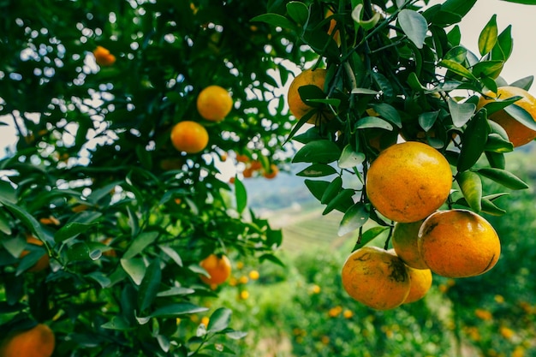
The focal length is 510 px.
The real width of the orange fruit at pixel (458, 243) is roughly 7.0 cm.
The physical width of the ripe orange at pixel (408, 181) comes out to 7.1 cm.
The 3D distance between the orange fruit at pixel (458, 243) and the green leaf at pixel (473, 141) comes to 8.6 cm.
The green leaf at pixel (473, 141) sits 41.3 cm from the camera.
